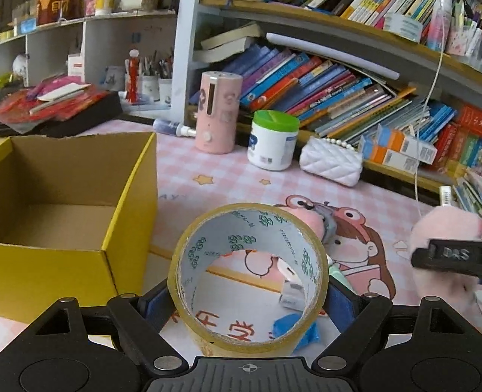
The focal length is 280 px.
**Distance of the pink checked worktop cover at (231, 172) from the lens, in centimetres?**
51.6

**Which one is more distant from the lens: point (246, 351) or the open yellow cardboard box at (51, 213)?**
open yellow cardboard box at (51, 213)

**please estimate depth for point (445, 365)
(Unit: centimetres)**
4.5

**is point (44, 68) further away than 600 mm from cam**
yes

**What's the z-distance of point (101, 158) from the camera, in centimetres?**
33.8

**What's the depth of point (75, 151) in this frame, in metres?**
0.328

